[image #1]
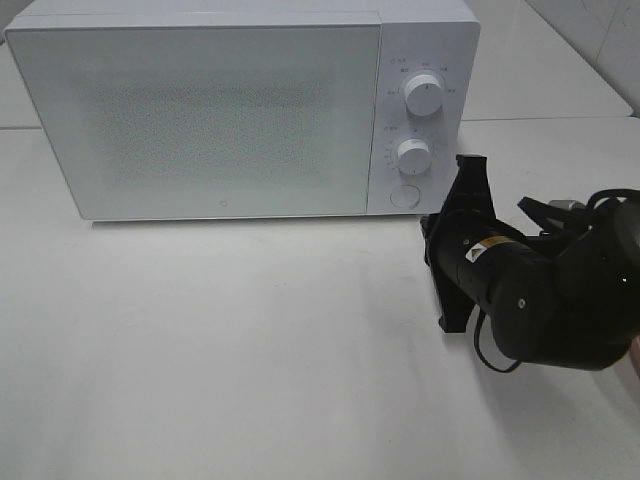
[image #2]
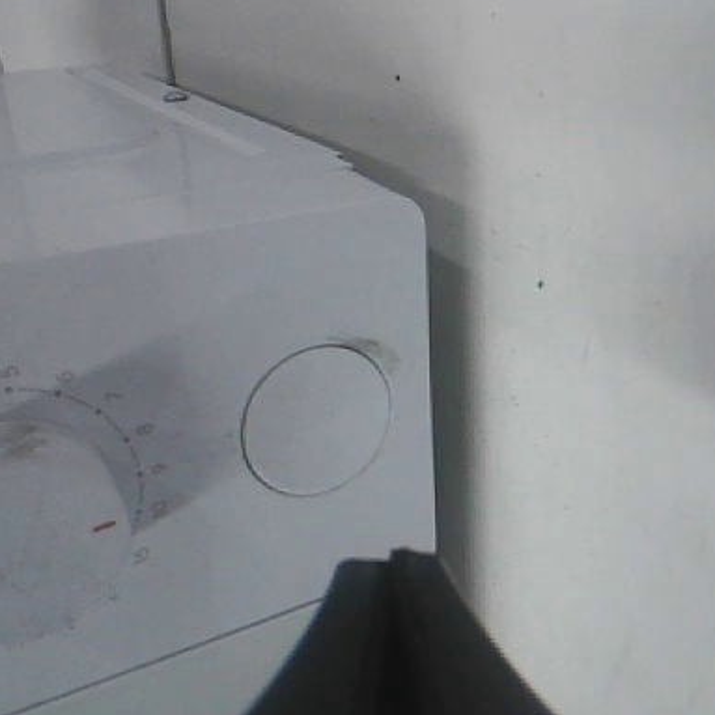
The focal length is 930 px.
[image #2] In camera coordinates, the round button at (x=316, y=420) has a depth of 205 mm.
